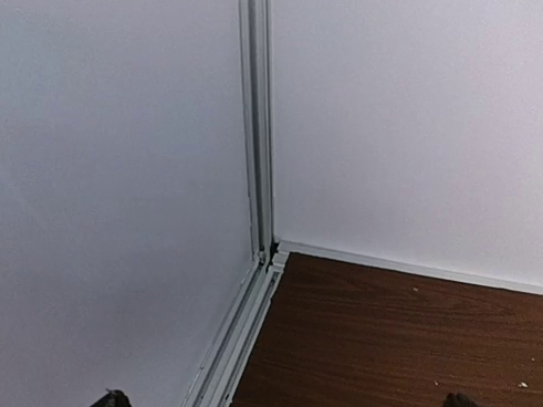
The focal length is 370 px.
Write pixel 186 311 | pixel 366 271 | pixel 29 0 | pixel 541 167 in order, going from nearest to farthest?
pixel 29 0 < pixel 186 311 < pixel 541 167 < pixel 366 271

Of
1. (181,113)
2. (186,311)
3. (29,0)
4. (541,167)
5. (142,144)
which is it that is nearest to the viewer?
(29,0)

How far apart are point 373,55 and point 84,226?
37.2 centimetres

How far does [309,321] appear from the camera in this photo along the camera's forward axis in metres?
0.476

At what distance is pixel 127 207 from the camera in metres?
0.262

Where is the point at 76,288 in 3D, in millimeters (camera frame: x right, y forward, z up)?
(-127, 215, -53)

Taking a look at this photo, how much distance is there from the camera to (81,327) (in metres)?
0.220

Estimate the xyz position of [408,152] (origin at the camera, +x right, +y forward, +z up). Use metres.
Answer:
(0.183, 0.473, 0.070)

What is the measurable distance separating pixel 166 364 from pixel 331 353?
0.203 metres

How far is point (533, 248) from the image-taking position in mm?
475

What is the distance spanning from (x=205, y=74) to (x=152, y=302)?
222 mm

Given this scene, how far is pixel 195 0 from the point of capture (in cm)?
30.1

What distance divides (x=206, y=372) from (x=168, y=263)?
0.170 metres

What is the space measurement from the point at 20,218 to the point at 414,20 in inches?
16.92

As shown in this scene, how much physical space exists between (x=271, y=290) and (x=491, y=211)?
342mm

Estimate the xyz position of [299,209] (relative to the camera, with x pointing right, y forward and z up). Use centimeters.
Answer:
(4.3, 57.8, -0.9)

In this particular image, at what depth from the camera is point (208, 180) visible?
399 mm

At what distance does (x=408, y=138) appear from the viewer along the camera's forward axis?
1.519 feet

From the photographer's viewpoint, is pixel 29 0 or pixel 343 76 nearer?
pixel 29 0

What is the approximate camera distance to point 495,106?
40.0 cm

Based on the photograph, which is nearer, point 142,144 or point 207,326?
point 142,144

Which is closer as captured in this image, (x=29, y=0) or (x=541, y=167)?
(x=29, y=0)

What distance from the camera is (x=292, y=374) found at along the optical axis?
41.0 cm
